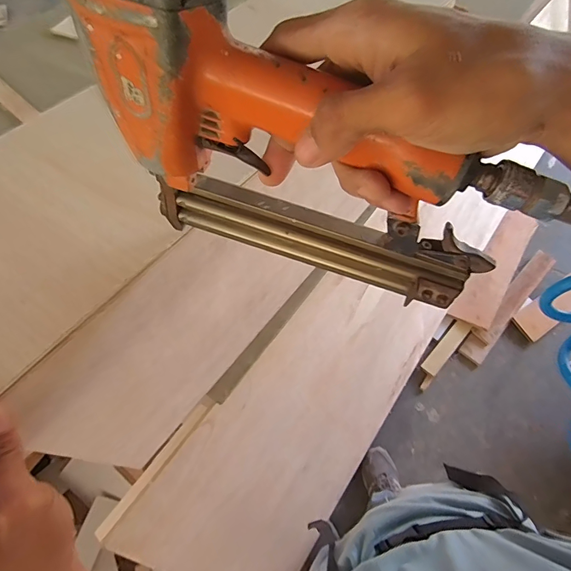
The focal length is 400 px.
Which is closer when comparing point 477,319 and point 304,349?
point 304,349

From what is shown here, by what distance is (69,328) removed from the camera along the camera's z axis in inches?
10.89

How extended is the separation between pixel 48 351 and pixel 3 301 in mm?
50

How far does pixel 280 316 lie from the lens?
0.715 metres

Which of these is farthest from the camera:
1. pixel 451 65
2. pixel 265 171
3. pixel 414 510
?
pixel 414 510

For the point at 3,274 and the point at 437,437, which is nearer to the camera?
the point at 3,274

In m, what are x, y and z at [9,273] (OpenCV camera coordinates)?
(-0.192, -0.009, 0.288)

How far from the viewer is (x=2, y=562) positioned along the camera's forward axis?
233mm

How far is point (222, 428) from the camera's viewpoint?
83.3 centimetres

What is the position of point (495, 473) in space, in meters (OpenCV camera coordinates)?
(0.707, 0.631, 1.329)

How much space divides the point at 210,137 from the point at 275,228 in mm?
71

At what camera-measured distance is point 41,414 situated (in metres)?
0.306

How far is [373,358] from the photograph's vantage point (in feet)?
4.012

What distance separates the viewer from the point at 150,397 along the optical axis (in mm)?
465

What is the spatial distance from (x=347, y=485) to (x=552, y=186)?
4.099ft

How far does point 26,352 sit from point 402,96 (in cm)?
26.8

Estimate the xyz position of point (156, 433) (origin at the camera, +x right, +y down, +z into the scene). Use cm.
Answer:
(-17.6, 20.2, 56.7)

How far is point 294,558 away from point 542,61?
124.7 cm

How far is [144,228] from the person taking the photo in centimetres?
31.4

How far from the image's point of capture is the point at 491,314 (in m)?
1.494

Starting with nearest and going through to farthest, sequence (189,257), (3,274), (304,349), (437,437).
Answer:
(3,274) → (189,257) → (304,349) → (437,437)

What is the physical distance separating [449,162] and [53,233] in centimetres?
28.0
